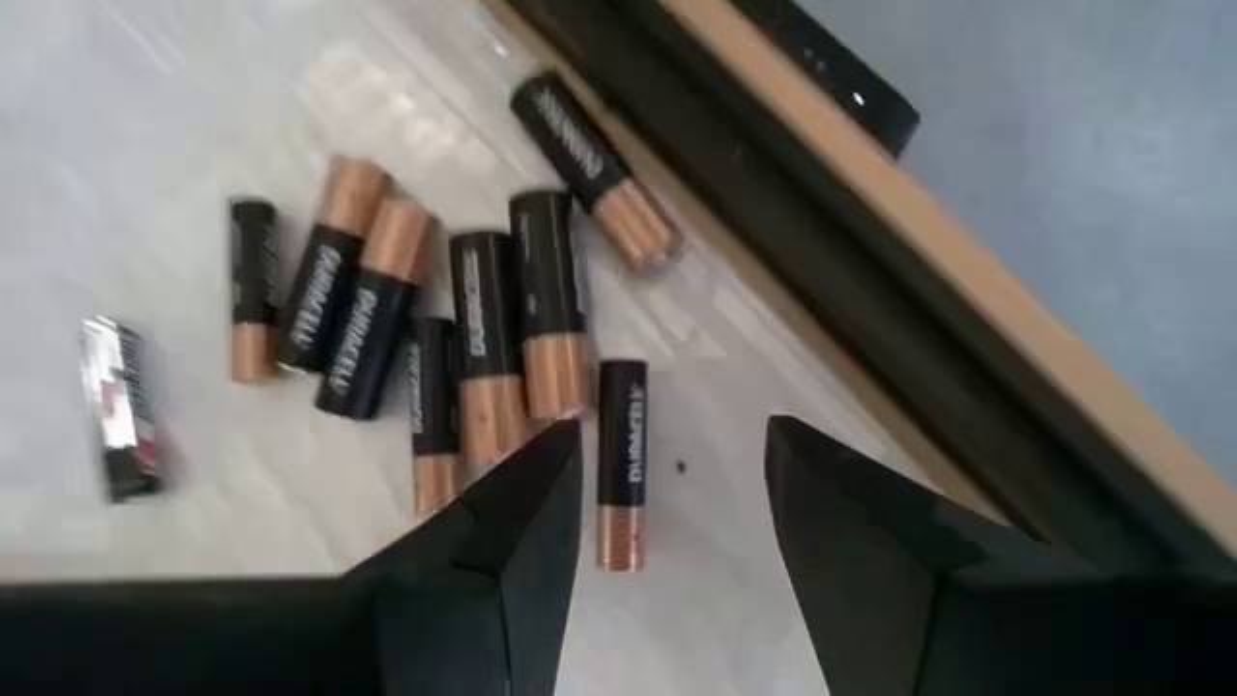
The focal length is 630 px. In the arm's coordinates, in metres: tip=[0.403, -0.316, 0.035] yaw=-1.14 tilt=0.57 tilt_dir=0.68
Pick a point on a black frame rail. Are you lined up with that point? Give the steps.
Black frame rail: pixel (812, 213)
Spot straight below the gripper: (686, 457)
Gap right in the image ≈ 0.028 m
Gap up in the image ≈ 0.048 m
Image right, in the arm's axes = (cos(yaw), sin(yaw)) = (cos(-1.14), sin(-1.14)) = (0.418, -0.909)
Image up, in the arm's axes = (-sin(yaw), cos(yaw)) = (0.909, 0.418)
Move = gap right × image right + gap up × image up = 0.028 × (0.418, -0.909) + 0.048 × (0.909, 0.418) = (0.055, -0.005) m
Target = tip + move = (0.403, -0.316) + (0.055, -0.005) = (0.458, -0.321) m
Length of the move = √(0.055² + (-0.005)²) = 0.055 m
Lined up (within 0.02 m)? 0.055 ≥ 0.02, so no
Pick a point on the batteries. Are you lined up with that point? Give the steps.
Batteries: pixel (464, 331)
Spot straight below the gripper: (686, 457)
Gap right in the image ≈ -0.045 m
Gap up in the image ≈ 0.026 m
Image right, in the arm's axes = (cos(yaw), sin(yaw)) = (cos(-1.14), sin(-1.14)) = (0.418, -0.909)
Image up, in the arm's axes = (-sin(yaw), cos(yaw)) = (0.909, 0.418)
Move = gap right × image right + gap up × image up = -0.045 × (0.418, -0.909) + 0.026 × (0.909, 0.418) = (0.005, 0.052) m
Target = tip + move = (0.403, -0.316) + (0.005, 0.052) = (0.408, -0.264) m
Length of the move = √(0.005² + 0.052²) = 0.052 m
Lined up (within 0.02 m)? 0.052 ≥ 0.02, so no
